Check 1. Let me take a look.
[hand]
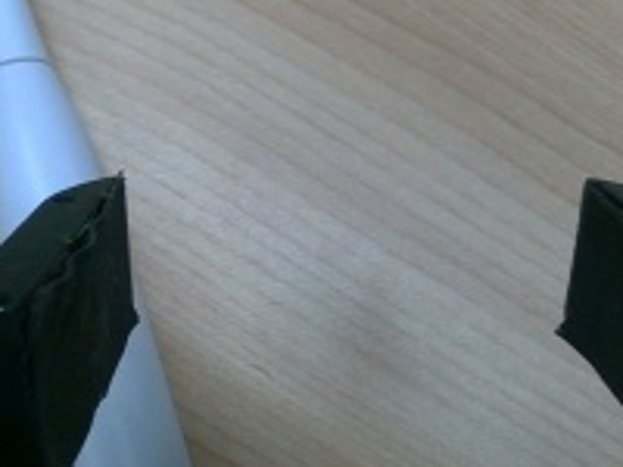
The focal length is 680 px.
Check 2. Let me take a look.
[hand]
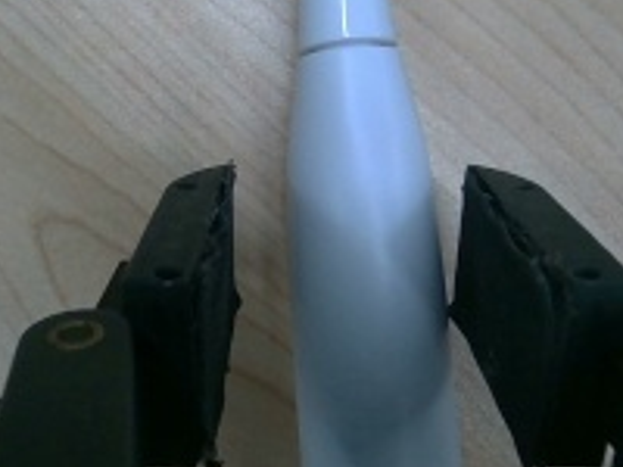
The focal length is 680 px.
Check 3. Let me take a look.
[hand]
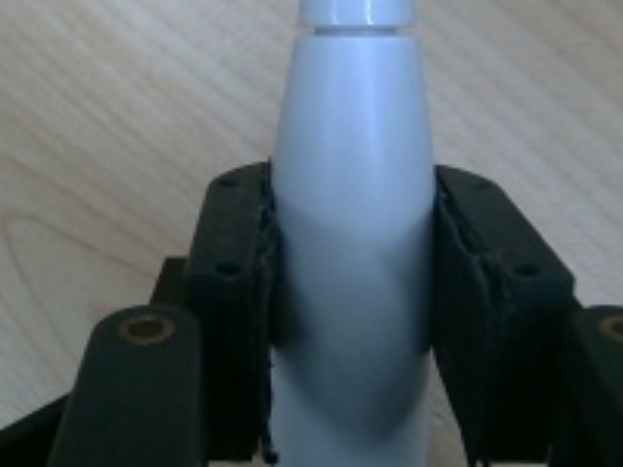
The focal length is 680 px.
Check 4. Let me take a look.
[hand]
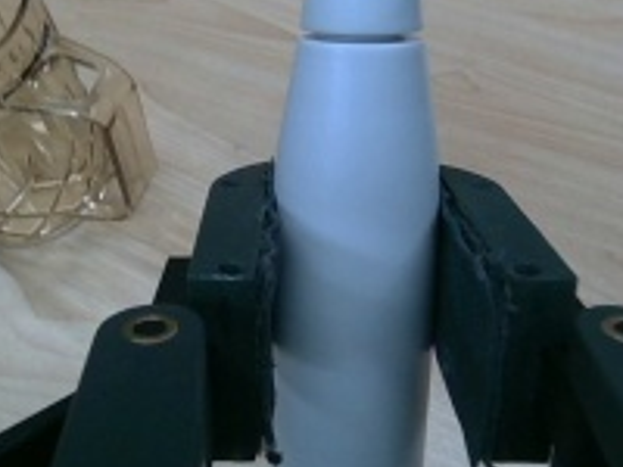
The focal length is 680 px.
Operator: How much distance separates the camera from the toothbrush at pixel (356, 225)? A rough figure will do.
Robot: The toothbrush at pixel (356, 225) sits about 0.09 m away.
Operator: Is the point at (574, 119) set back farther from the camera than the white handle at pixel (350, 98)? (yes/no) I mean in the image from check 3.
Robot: yes
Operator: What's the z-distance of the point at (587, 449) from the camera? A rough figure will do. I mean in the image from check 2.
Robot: It's about 0.08 m away.
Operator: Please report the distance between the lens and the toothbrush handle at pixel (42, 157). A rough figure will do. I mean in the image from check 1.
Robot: Maybe 0.14 m.
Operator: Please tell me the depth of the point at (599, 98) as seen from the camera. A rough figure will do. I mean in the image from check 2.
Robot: I'd estimate 0.12 m.
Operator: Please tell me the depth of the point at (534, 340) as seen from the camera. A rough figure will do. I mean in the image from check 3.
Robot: Its depth is about 0.08 m.
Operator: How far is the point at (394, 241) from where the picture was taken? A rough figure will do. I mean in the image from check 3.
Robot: 0.09 m.
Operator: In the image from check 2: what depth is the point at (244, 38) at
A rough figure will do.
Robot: Close to 0.12 m.
